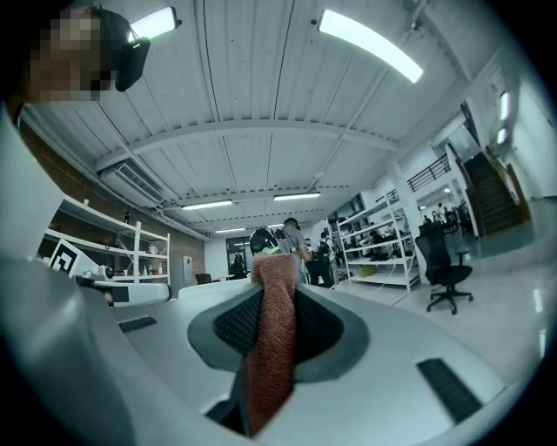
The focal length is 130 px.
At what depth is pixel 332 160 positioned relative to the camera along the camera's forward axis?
262.3cm

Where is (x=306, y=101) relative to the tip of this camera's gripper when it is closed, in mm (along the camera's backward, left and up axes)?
(-1242, -360, 1587)

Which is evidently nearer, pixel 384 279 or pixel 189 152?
pixel 189 152

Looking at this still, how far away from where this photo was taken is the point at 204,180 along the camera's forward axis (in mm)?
2655

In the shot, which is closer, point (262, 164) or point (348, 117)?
point (348, 117)

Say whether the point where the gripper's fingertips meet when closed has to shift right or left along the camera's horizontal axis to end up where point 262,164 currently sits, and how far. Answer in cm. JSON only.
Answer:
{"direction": "left", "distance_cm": 33.9}

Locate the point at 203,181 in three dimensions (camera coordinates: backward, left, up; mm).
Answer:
(-2661, 1728, 851)

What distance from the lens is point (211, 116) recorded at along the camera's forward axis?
1356 mm

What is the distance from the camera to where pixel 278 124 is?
1.544 metres

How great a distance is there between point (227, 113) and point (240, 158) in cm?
92.4

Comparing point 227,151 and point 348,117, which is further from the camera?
point 227,151

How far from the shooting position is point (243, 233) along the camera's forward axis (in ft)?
18.137

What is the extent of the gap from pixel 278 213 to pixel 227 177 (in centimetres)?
290.2

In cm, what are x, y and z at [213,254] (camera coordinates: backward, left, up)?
(-513.6, 281.0, -151.6)

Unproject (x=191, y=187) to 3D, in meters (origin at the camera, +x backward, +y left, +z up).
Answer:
(-2.770, 2.139, 0.761)

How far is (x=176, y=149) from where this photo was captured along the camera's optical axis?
169.0 cm

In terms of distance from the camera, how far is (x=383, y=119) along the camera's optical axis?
1.556 metres

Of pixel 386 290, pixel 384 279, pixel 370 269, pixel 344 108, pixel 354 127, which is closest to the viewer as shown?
pixel 344 108

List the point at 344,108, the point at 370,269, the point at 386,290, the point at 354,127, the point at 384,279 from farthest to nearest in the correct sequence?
the point at 370,269 → the point at 384,279 → the point at 386,290 → the point at 354,127 → the point at 344,108

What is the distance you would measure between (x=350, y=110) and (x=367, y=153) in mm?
1347

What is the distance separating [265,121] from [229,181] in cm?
170.7

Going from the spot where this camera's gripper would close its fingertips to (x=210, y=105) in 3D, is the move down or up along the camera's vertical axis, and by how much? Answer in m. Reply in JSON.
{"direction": "up", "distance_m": 1.474}

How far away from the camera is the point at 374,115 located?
150.3cm

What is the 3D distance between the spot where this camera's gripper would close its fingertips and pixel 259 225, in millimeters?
5246

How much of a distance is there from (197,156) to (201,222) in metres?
3.486

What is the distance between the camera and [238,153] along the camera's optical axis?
2119mm

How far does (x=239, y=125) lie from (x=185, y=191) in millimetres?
2358
